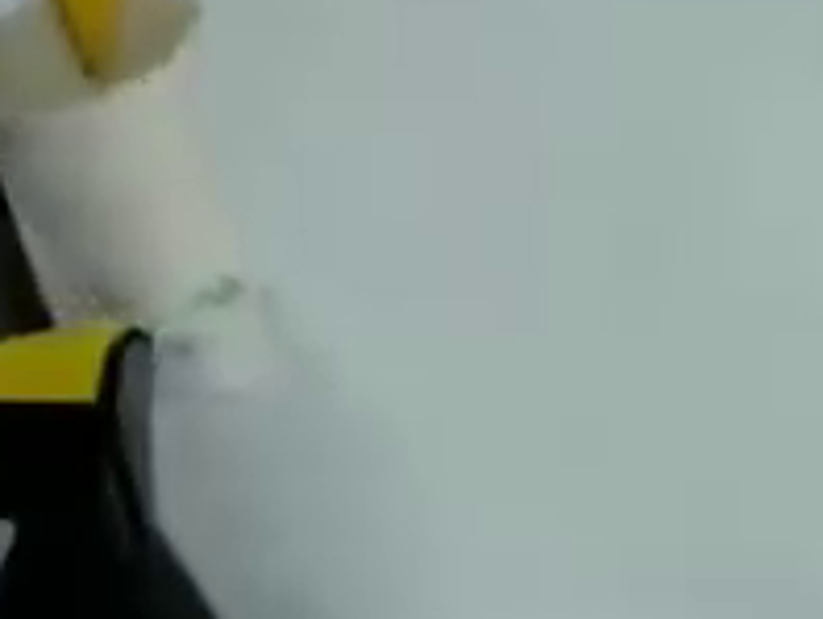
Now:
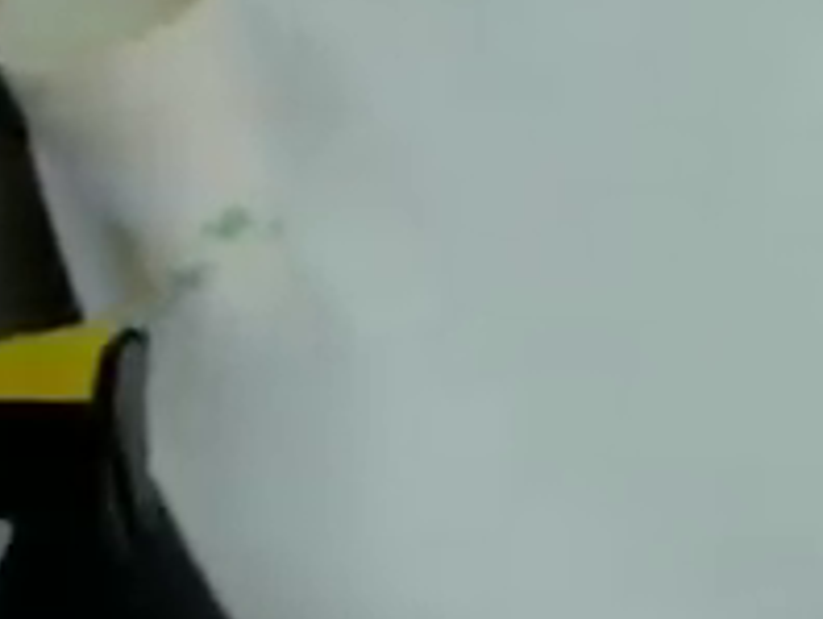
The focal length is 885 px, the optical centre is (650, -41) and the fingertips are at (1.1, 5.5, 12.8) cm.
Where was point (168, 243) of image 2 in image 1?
[158, 308]
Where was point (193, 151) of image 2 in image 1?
[180, 217]
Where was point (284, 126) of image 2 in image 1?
[262, 193]
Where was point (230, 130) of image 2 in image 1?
[214, 196]
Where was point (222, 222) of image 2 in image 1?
[212, 290]
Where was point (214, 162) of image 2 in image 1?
[199, 229]
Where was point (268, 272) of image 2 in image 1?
[259, 338]
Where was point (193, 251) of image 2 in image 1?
[184, 319]
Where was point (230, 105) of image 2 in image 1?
[213, 172]
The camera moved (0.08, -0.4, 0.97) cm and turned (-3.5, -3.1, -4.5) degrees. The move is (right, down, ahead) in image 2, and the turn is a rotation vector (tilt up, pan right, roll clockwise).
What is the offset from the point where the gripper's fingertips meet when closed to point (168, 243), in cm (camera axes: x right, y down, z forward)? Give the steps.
In image 1: (158, 308)
Lens distortion: too large to triangulate
Estimated depth ≈ 22.1 cm
Right of the camera ≈ -14.1 cm
Down from the camera ≈ 8.3 cm
Offset = (right, down, depth) - fingertips = (-14.1, 8.3, 22.1) - (1.1, 5.5, 12.8) = (-15.2, 2.8, 9.3) cm
If I closed now, would that point be between the fingertips? no
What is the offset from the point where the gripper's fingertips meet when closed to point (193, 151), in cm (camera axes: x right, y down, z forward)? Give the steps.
In image 1: (180, 217)
Lens distortion: too large to triangulate
Estimated depth ≈ 20.7 cm
Right of the camera ≈ -12.1 cm
Down from the camera ≈ 5.1 cm
Offset = (right, down, depth) - fingertips = (-12.1, 5.1, 20.7) - (1.1, 5.5, 12.8) = (-13.2, -0.4, 7.9) cm
If I closed now, would that point be between the fingertips? no
